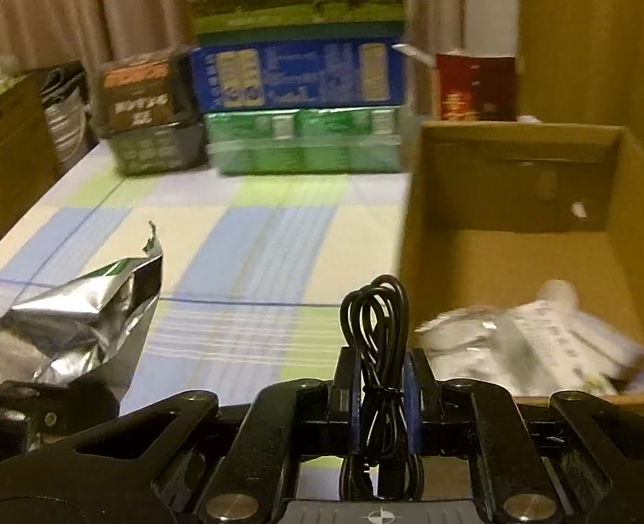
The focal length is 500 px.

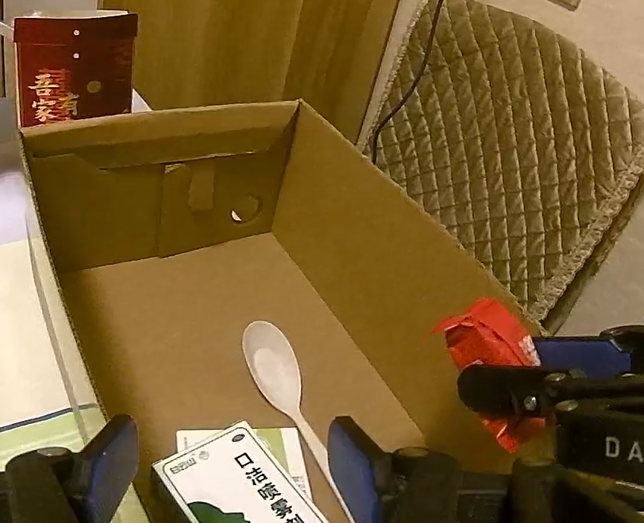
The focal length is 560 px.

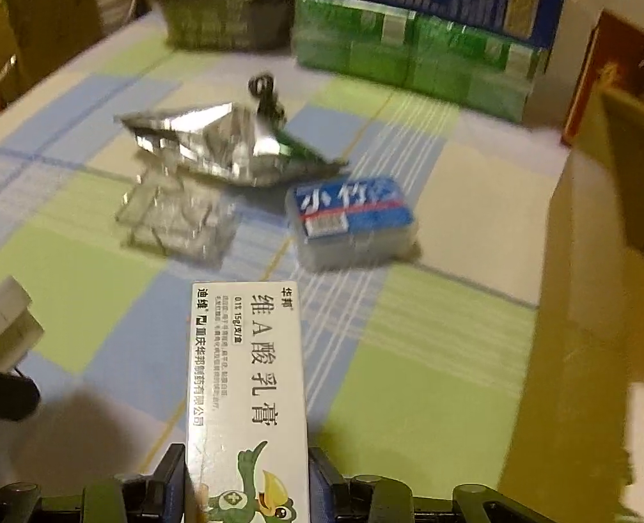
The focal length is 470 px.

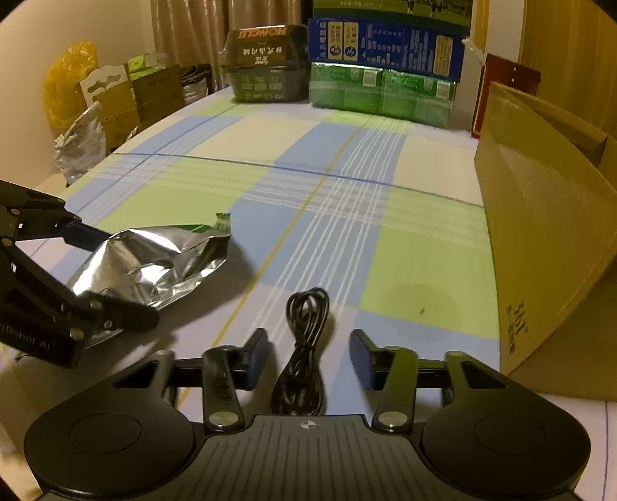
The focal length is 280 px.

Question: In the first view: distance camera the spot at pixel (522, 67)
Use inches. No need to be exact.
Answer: 29 inches

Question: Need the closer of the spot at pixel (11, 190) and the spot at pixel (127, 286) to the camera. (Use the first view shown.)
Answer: the spot at pixel (127, 286)

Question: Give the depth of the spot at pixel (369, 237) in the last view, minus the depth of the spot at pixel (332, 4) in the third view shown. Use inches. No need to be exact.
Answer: -9 inches

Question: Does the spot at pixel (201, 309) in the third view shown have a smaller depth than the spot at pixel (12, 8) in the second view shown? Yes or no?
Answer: yes

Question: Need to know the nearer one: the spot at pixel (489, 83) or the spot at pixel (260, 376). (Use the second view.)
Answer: the spot at pixel (260, 376)

